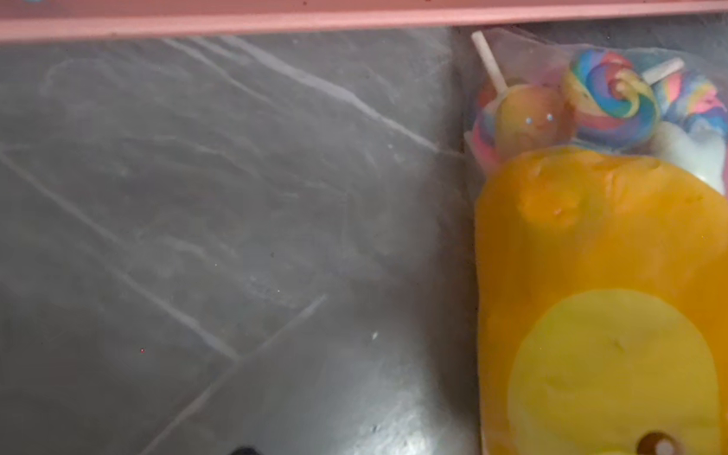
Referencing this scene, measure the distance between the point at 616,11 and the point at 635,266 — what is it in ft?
0.260

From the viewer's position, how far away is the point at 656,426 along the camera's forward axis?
103 millimetres

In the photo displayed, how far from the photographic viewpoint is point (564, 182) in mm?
113

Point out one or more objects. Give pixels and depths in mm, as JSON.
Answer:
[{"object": "smaller lot", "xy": [615, 98], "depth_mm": 123}]

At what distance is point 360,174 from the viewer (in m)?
0.139

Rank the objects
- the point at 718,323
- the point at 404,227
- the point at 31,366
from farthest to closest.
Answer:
the point at 404,227, the point at 31,366, the point at 718,323

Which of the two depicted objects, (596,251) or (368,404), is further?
(368,404)

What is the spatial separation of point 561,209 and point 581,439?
41mm

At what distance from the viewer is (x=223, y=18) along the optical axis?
0.380ft

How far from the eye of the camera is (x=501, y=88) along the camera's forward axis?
136 millimetres

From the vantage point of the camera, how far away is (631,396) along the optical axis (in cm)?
10.5

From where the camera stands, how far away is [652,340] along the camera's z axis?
0.340 feet

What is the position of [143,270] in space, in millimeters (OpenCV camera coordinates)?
(-40, 7, 127)

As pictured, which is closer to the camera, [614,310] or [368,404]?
[614,310]

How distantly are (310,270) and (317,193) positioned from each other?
0.016 m

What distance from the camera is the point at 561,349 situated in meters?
0.111

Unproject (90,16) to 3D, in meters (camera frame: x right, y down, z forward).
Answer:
(-0.049, -0.038, 0.119)

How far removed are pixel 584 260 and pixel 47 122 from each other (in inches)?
4.03
